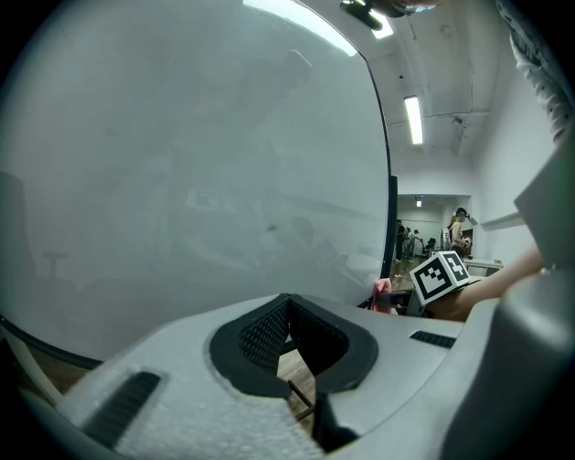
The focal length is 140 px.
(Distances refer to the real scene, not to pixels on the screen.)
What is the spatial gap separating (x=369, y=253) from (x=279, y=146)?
0.847 feet

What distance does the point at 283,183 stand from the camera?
138 millimetres

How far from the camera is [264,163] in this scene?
125 millimetres

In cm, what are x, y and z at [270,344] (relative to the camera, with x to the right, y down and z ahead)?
(-1.1, 7.4, 7.5)

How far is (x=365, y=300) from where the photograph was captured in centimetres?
27.1

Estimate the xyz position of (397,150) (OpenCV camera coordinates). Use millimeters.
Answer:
(2639, -1893, 2510)

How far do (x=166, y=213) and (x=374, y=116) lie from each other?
47.5cm

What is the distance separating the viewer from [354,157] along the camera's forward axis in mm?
210

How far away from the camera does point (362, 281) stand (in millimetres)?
251

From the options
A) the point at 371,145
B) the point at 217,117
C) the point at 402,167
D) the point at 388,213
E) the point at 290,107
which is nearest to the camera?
the point at 217,117

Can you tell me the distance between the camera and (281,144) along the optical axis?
133 millimetres

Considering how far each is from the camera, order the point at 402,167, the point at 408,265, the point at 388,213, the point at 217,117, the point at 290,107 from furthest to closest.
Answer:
the point at 408,265 > the point at 402,167 > the point at 388,213 > the point at 290,107 > the point at 217,117

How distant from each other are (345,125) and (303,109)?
9.5cm

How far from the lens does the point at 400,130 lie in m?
1.983

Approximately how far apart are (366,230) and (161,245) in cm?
29.6

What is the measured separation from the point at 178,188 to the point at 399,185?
14.055 feet

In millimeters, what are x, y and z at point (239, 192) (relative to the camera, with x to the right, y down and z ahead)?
(-42, -33, 114)

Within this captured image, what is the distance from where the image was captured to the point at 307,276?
0.165 meters

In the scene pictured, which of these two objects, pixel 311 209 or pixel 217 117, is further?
pixel 311 209

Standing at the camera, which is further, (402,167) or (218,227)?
(402,167)

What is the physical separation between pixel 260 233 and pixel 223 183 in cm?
5.5

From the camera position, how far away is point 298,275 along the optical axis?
157mm

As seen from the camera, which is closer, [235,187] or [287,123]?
[235,187]
